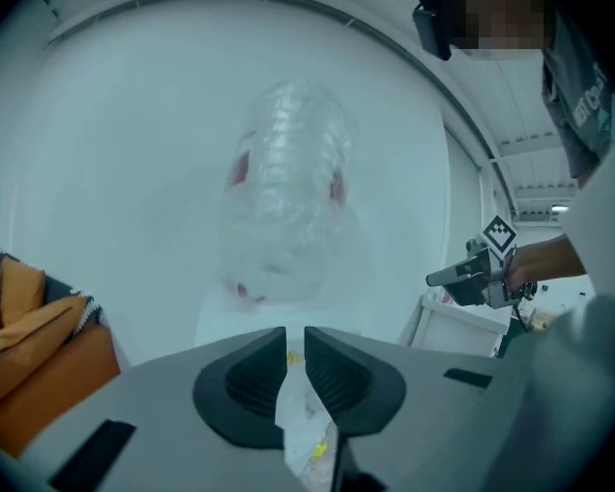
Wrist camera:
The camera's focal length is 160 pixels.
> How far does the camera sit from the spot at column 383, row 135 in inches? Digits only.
27.3
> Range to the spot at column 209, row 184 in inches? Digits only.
18.7
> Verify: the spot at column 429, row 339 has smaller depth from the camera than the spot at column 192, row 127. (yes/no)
no
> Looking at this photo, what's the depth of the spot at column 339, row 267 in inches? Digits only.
25.5
